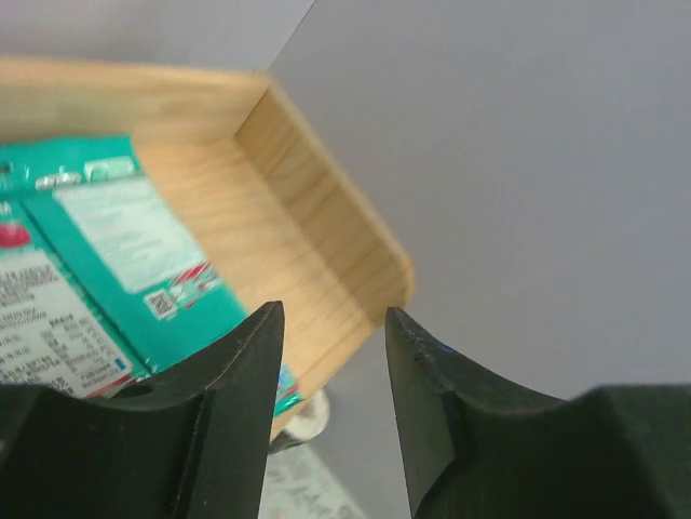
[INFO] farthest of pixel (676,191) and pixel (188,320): pixel (676,191)
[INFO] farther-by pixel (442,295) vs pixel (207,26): 6.8 in
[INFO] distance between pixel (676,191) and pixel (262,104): 14.8 in
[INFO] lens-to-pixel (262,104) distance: 11.8 in
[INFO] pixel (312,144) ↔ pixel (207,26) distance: 6.4 in
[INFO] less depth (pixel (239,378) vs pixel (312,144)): pixel (239,378)
